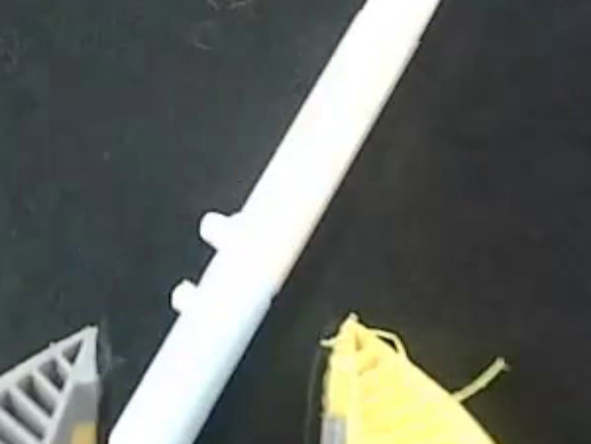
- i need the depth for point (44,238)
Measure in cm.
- approximately 19.1 cm
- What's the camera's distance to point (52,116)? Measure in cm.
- approximately 19.9 cm
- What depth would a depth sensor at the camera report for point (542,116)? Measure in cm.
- approximately 20.1 cm
